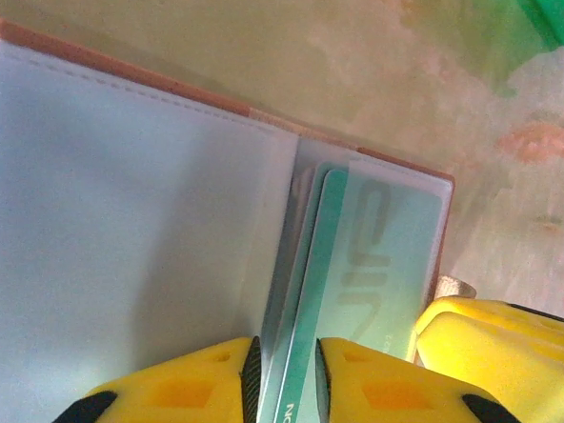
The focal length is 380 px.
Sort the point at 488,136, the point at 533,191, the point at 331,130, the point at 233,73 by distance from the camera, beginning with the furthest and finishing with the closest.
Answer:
the point at 533,191 > the point at 488,136 > the point at 331,130 > the point at 233,73

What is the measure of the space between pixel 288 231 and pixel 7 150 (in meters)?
0.06

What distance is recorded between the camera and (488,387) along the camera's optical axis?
9.6 centimetres

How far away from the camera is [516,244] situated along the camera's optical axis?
0.756 ft

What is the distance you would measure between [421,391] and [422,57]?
110 millimetres

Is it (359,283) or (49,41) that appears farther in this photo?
(359,283)

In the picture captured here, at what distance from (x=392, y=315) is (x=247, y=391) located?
6.1cm

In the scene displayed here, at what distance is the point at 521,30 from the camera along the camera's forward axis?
18.1 centimetres

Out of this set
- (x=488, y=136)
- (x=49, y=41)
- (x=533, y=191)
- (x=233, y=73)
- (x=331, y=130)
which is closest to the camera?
(x=49, y=41)

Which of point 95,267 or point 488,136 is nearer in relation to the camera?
point 95,267

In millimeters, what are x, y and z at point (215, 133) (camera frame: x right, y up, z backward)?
(-13, 15, -73)

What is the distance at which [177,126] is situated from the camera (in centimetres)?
6.8

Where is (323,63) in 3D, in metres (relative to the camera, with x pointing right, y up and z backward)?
(0.011, 0.040, -0.101)

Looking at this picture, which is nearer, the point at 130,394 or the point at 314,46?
the point at 130,394

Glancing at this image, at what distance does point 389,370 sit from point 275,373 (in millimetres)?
35

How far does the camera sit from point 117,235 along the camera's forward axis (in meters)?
0.06

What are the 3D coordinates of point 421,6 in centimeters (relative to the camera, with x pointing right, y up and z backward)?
(4.7, 6.9, -12.5)

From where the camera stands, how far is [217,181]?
2.94 inches

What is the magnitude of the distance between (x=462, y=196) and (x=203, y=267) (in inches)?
5.39

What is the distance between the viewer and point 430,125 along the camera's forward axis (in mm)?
141

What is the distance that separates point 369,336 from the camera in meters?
0.12

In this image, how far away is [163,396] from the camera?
0.06 m
